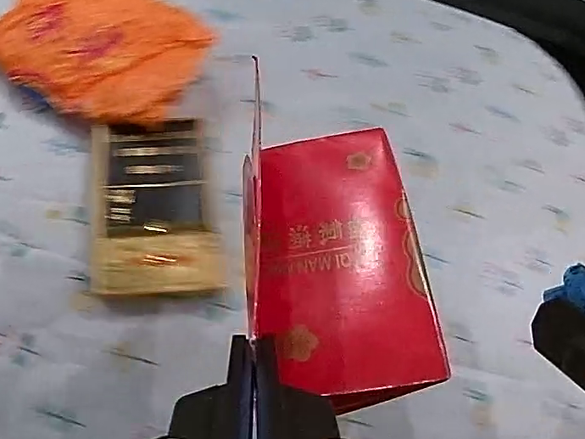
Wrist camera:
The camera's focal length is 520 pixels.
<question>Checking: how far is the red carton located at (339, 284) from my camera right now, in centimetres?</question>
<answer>14.9 cm</answer>
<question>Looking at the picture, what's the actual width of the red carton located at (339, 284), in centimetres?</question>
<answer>5.1 cm</answer>
